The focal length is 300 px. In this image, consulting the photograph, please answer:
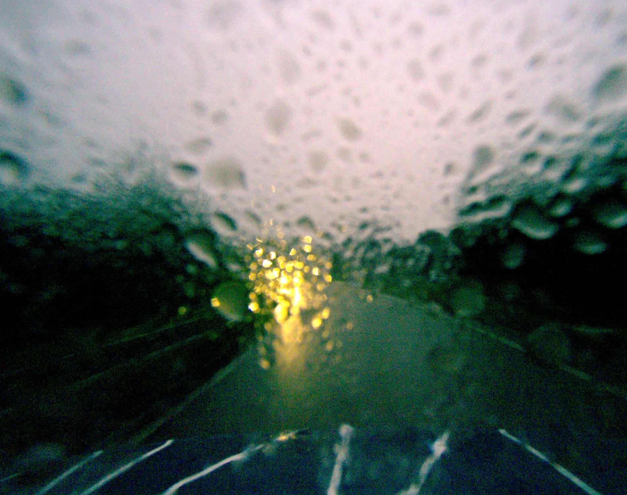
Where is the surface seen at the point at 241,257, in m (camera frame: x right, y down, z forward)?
(-8.20, 1.28, 36.38)

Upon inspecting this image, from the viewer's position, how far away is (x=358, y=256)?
2968 inches

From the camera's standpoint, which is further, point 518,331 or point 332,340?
point 518,331

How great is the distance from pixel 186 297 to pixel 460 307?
58.1 feet

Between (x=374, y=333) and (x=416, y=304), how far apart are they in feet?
22.5

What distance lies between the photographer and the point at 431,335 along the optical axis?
776cm

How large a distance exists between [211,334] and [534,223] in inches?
667

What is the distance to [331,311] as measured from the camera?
12.5 metres

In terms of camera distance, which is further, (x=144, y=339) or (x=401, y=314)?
(x=401, y=314)

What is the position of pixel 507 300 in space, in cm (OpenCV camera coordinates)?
(1025, 275, 1454)

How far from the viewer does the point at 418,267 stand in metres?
71.3

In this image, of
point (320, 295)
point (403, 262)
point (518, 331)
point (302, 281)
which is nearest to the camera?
point (518, 331)

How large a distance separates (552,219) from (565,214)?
2.07 m

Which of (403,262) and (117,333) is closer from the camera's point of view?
(117,333)

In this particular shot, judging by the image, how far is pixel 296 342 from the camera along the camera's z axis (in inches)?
293

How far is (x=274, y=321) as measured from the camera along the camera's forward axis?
36.2ft

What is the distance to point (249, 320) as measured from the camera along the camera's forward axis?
10.5 metres

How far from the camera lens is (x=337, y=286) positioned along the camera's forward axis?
31.6 metres

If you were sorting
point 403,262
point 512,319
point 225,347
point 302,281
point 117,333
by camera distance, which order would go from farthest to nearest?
point 403,262 > point 302,281 > point 117,333 > point 512,319 > point 225,347

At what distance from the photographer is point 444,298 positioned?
1998 cm

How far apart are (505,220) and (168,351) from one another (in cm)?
2237

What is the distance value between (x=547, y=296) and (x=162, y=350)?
15194 mm

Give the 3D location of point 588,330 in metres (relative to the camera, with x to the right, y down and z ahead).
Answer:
(8.99, 2.65, 8.56)
